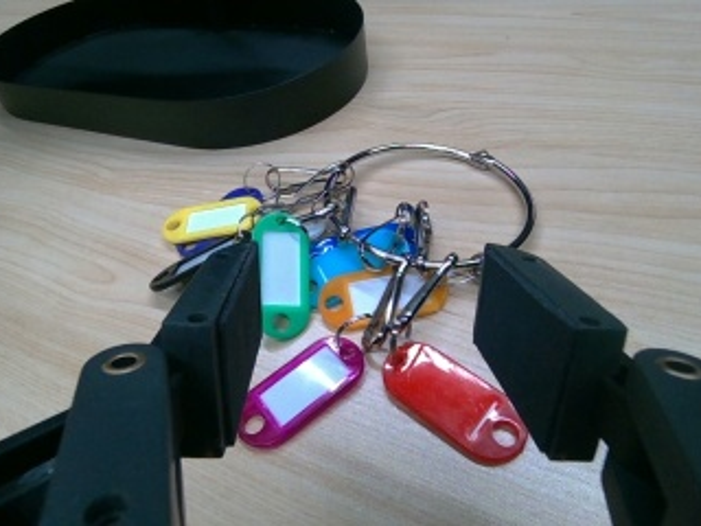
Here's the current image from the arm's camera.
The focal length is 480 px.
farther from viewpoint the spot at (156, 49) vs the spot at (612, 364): The spot at (156, 49).
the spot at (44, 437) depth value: 0.064 meters.
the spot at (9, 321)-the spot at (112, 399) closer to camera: The spot at (112, 399).
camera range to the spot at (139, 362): 0.068 meters.
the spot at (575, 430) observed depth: 0.077 meters.
